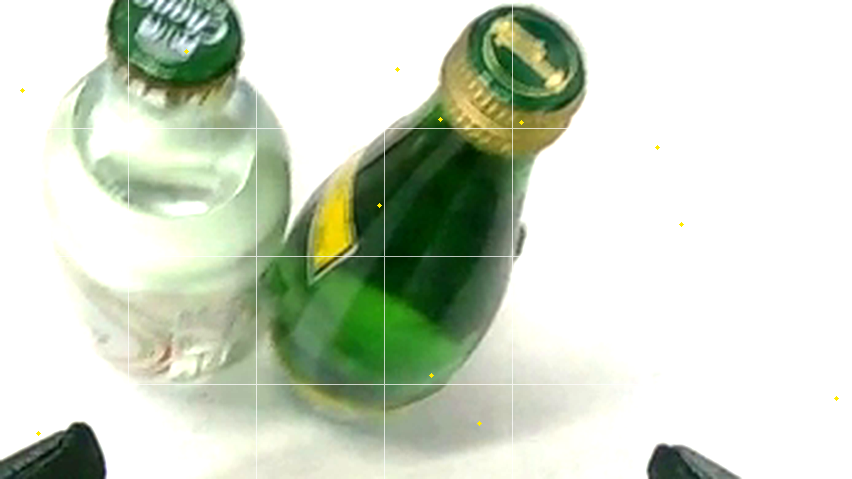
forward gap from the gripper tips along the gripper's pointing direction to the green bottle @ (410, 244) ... 87 millimeters
